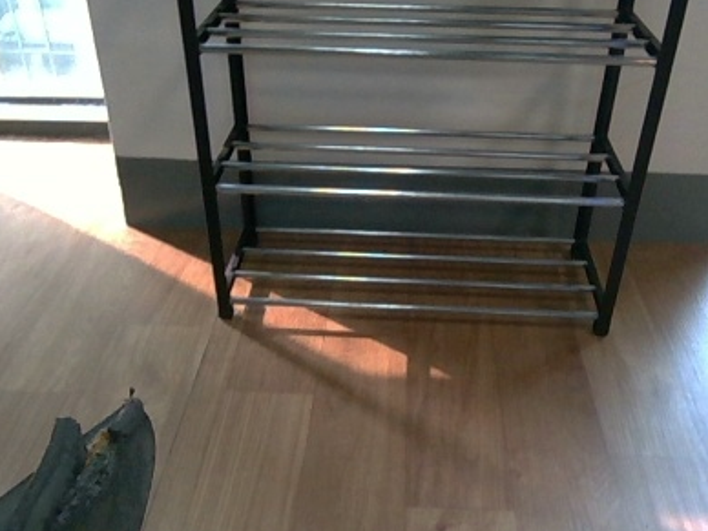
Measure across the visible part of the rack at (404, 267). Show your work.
Actual size ≈ 51.4 cm
Opposite edges: (188, 80), (668, 80)
Size in pixels = 668 - 188 = 480 px
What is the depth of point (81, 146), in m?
1.390
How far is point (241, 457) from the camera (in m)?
0.743
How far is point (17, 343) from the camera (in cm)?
88.8
